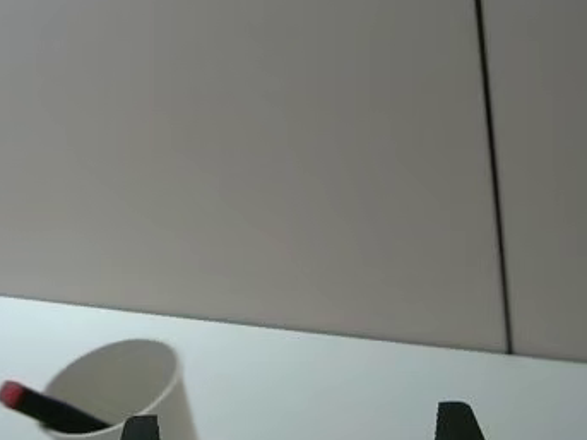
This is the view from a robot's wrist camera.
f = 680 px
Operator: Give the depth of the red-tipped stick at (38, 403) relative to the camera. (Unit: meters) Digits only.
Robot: 0.350
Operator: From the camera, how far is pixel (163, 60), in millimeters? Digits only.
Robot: 515
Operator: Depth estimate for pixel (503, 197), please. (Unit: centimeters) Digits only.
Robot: 44.7
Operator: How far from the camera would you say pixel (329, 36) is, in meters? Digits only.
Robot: 0.445
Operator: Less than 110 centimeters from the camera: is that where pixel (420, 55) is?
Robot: Yes.
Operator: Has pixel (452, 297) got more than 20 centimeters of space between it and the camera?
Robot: Yes.
